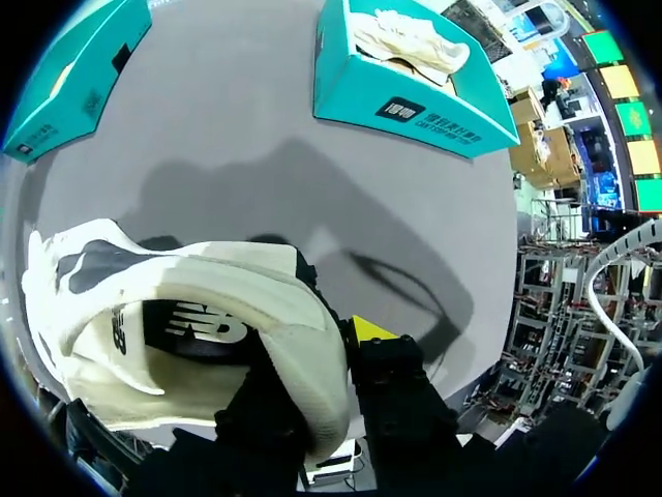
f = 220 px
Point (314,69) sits 291 millimeters from the camera.
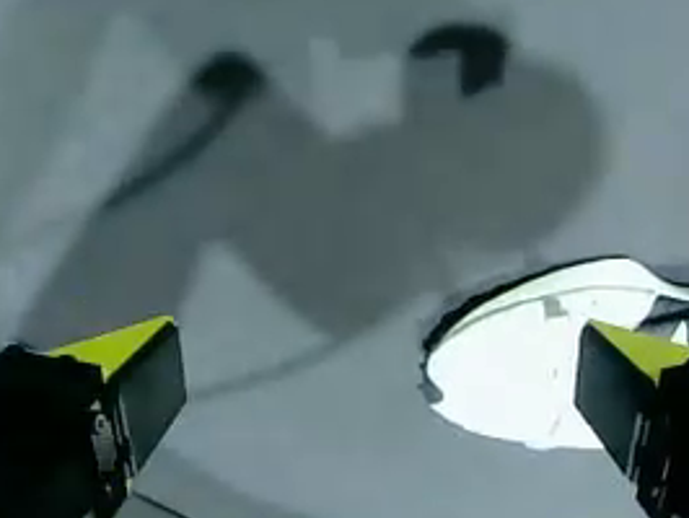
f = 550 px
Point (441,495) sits 421 millimeters from the camera.
